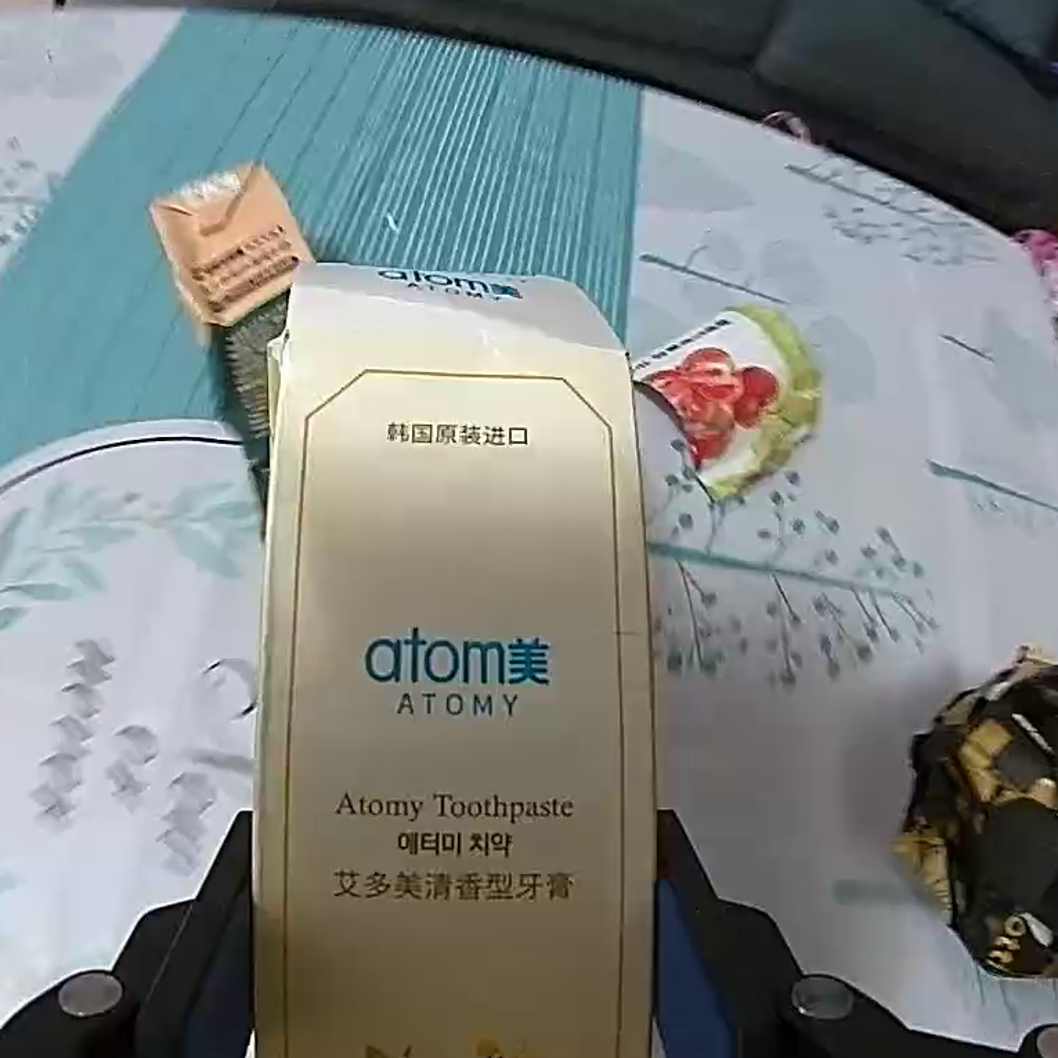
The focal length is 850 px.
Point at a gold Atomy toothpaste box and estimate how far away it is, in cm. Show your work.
Pixel: (458, 686)
Edges: (262, 716), (651, 726)
Size in the image = √((651 - 262)² + (726 - 716)²) = 389 px
Physical size ≈ 4.7 cm
Distance = focal length · physical size / size in the image = 850 · 4.7 / 389 = 10.3 cm
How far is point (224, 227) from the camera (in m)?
0.217
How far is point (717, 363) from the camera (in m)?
0.251
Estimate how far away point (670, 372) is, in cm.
25.1
